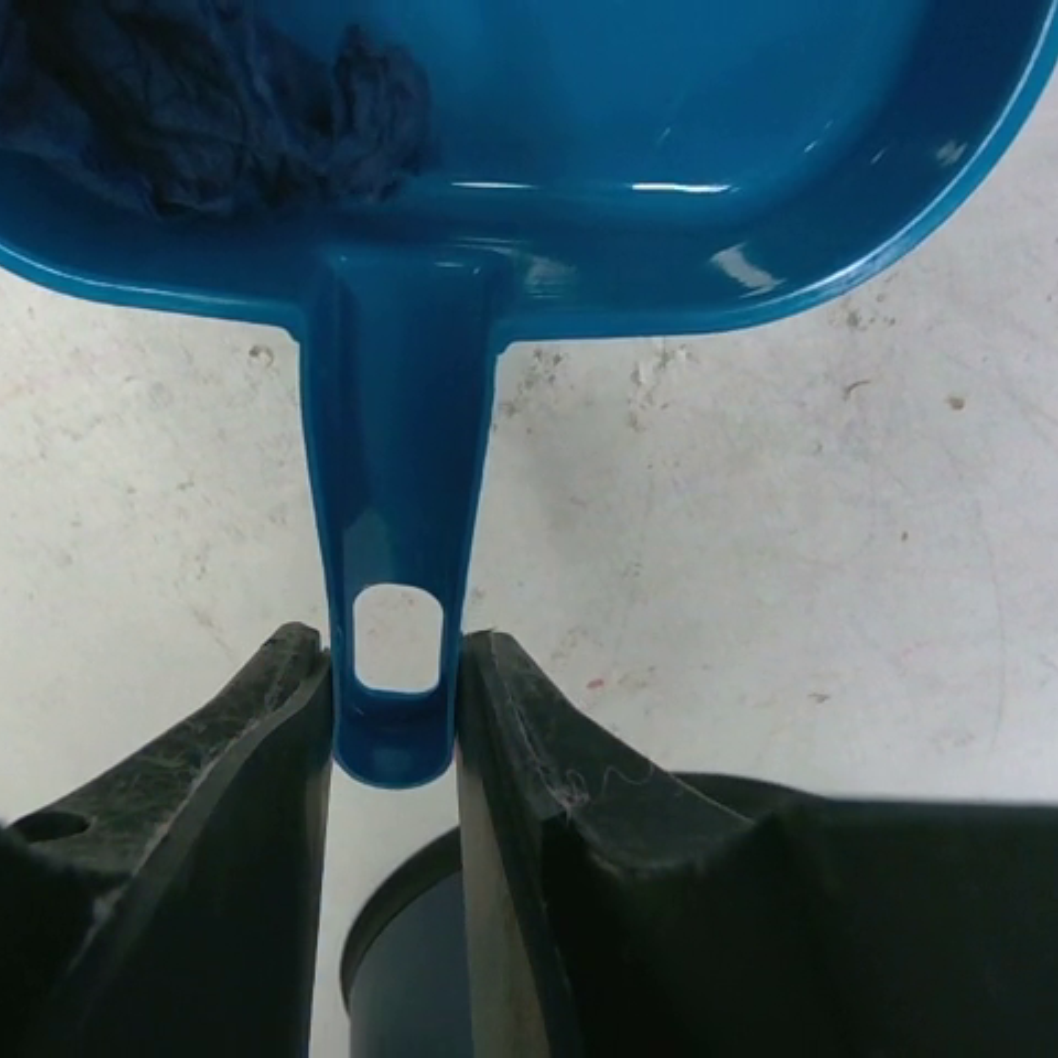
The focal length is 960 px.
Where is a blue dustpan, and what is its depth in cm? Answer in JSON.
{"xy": [708, 153], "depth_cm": 11.0}
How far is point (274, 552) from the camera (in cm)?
27.8
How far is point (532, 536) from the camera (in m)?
0.28
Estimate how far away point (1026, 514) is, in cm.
27.7
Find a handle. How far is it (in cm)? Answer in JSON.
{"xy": [395, 342], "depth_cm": 10.6}
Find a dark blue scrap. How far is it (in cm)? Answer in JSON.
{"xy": [155, 93], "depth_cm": 10.3}
